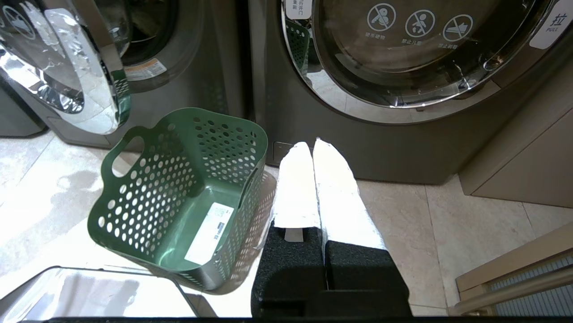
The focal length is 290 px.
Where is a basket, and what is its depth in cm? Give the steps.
Location: (224, 148)
Edge pixels: (148, 265), (208, 111)
Size in pixels = sqrt((208 - 148)^2 + (265 - 111)^2) = 165 px
Physical size: about 44.3 cm
Distance from the camera = focal length * physical size / size in pixels = 290 * 44.3 / 165 = 77.9 cm
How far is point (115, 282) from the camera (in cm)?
55.5
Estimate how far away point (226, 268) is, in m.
0.688
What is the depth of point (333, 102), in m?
0.725
